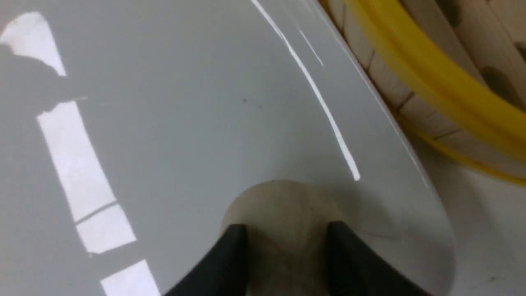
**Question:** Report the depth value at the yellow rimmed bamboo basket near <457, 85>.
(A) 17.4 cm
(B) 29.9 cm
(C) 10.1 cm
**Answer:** C

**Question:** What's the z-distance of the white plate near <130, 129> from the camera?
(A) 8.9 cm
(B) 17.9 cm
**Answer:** B

